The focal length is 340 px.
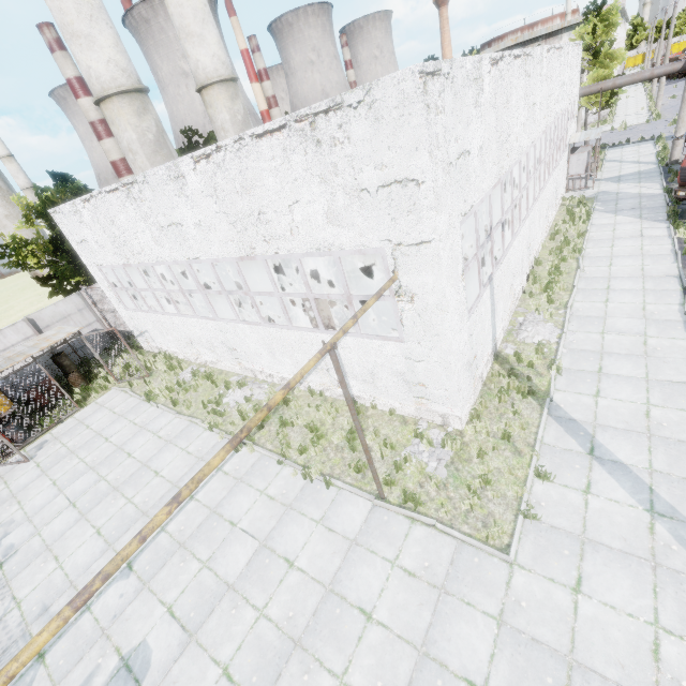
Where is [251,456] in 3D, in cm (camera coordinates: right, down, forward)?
(-282, 348, 1056)

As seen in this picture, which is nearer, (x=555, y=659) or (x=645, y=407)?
(x=555, y=659)

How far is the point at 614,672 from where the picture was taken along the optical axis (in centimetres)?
498

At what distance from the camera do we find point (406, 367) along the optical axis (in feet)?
29.5

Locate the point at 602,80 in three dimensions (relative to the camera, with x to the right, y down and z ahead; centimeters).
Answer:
(1913, -1929, 2525)

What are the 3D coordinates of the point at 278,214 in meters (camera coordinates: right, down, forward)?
(-1.58, -3.13, 8.38)

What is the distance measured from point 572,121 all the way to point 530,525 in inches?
1031

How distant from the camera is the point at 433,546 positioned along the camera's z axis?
7.05 meters

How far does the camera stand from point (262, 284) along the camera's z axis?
61.7 feet

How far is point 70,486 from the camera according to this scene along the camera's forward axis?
11633mm

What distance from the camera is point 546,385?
9750 millimetres

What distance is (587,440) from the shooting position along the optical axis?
8.05 metres

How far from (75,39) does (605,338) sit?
26891 mm

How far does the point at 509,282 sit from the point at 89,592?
42.0ft

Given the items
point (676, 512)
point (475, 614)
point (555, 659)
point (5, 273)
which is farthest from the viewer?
point (5, 273)

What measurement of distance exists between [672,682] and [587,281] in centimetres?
1239

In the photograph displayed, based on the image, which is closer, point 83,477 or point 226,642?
point 226,642

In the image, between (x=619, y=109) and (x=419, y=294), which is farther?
(x=619, y=109)

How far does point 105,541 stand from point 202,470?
803cm

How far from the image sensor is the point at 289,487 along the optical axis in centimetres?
922

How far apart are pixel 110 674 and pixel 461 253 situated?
11.1 metres

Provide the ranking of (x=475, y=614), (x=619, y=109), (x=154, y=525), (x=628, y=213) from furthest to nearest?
(x=619, y=109) > (x=628, y=213) > (x=475, y=614) > (x=154, y=525)

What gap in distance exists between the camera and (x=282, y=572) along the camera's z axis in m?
7.41
